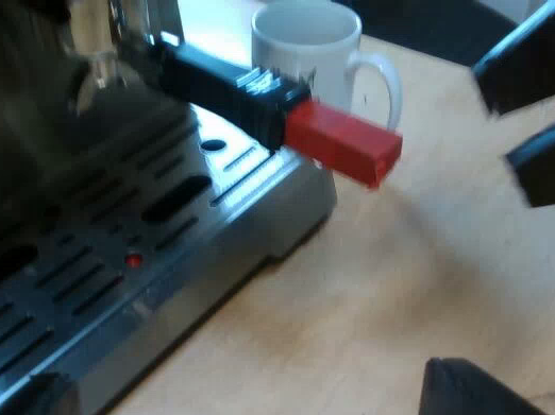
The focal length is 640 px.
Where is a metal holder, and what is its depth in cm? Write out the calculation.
Location: (224, 83)
Opposite edges: (239, 128), (270, 70)
Span in pixels = sqrt((270 - 239)^2 + (128 - 70)^2) = 66 px
Real span: about 2.9 cm
Distance from the camera = focal length * real span / span in pixels = 640 * 2.9 / 66 = 28.1 cm
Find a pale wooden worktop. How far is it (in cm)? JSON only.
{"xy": [394, 318], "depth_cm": 40.1}
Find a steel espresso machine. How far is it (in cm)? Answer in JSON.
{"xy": [97, 276], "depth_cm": 35.1}
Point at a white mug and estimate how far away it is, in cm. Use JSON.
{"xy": [315, 48], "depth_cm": 45.2}
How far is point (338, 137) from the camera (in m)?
0.26
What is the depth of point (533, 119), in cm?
55.9
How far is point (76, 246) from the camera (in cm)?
36.8
